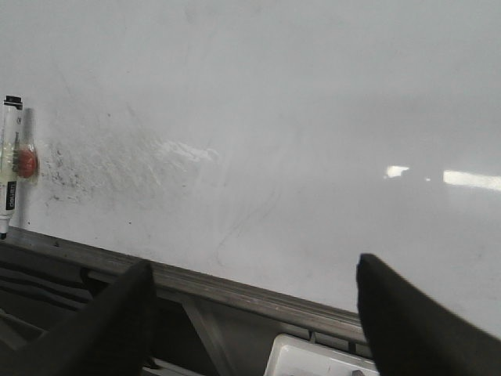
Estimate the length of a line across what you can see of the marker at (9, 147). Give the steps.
True size ≈ 14.5 cm
Endpoints: (2, 239), (13, 96)
Size in pixels = √((13 − 2)² + (239 − 96)²) = 143 px
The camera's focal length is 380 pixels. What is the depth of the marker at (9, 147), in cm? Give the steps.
Distance from the camera = focal length × true size / size in pixels = 380 × 14.5 / 143 = 38.5 cm
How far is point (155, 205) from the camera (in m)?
0.334
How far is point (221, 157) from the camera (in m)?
0.305
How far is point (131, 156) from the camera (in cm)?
34.1
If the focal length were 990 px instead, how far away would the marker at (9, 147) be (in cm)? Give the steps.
Distance from the camera = focal length × true size / size in pixels = 990 × 14.5 / 143 = 100.4 cm
